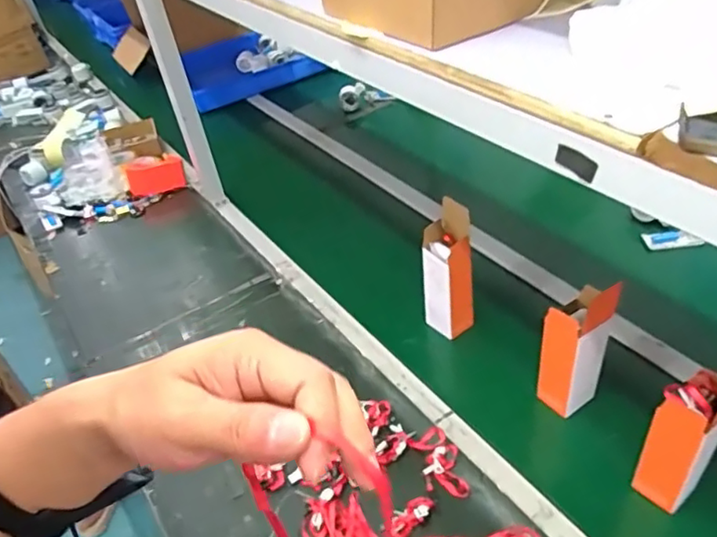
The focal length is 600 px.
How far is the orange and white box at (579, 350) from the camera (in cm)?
84.8
